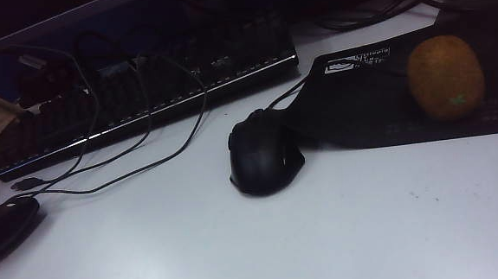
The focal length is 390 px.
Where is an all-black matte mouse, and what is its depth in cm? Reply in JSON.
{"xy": [265, 153], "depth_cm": 32.8}
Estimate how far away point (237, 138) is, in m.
0.35
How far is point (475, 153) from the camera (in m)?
0.28
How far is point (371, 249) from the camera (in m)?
0.25
